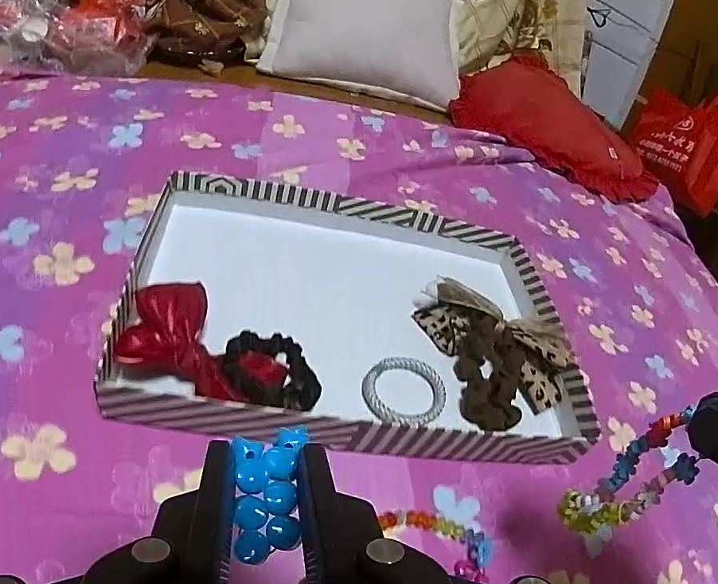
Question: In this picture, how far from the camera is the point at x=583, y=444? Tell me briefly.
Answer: That's 302 millimetres.

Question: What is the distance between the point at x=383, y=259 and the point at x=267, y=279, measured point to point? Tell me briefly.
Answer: ~110 millimetres

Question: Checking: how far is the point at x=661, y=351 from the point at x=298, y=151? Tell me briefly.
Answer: Just about 480 millimetres.

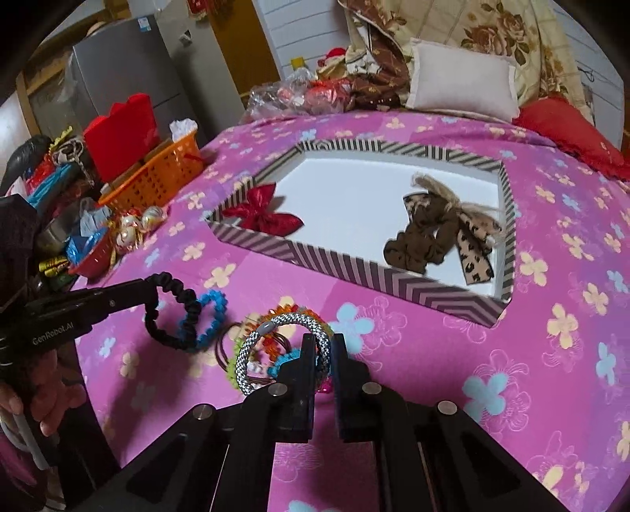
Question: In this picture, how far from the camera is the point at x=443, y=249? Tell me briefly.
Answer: That's 189 millimetres.

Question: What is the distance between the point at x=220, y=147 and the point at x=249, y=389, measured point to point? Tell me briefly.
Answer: ~732 millimetres

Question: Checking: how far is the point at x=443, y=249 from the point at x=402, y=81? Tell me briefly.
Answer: Just about 810 millimetres.

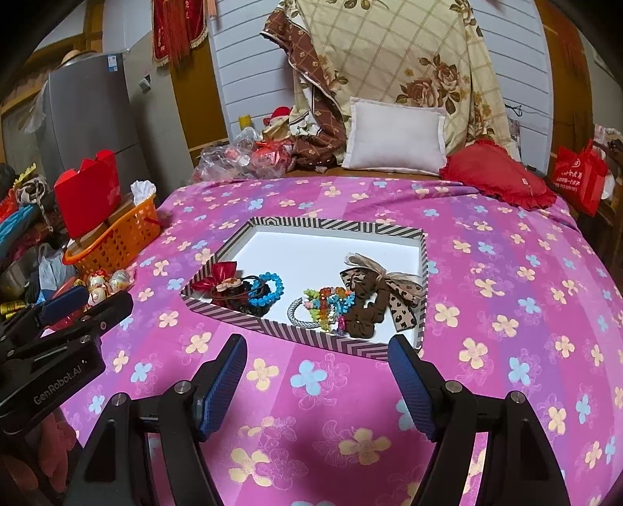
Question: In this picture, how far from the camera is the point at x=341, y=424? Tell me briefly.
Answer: That's 198 millimetres.

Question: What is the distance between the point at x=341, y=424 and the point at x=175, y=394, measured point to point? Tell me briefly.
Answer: ~180 millimetres

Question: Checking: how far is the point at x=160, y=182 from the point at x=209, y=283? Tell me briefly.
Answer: Just about 1683 millimetres.

